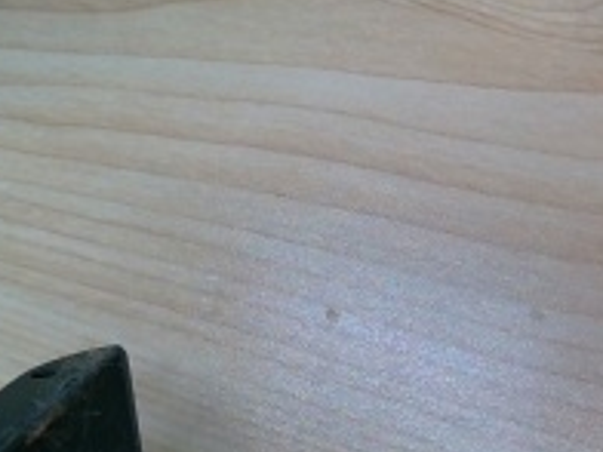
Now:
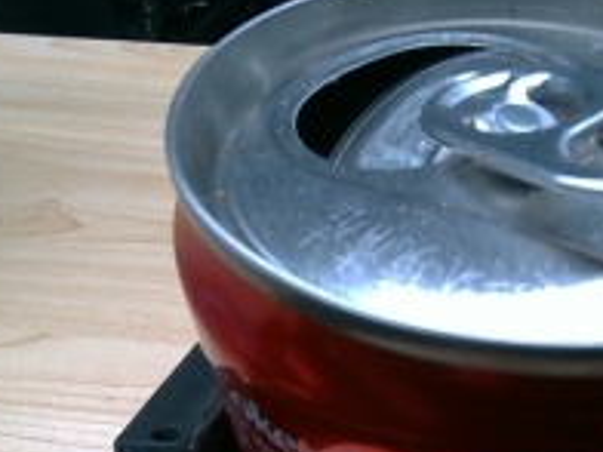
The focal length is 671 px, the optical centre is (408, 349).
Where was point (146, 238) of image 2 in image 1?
out of view
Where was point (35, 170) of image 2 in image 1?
out of view
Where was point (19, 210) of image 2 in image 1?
out of view
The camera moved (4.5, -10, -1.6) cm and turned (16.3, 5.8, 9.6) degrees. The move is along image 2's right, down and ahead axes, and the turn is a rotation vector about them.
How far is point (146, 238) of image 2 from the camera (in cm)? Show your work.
Same point in image 1: out of view, so can't triangulate
Estimated depth ≈ 27.4 cm
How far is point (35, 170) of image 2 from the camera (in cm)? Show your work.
Same point in image 1: out of view, so can't triangulate
Estimated depth ≈ 30.9 cm
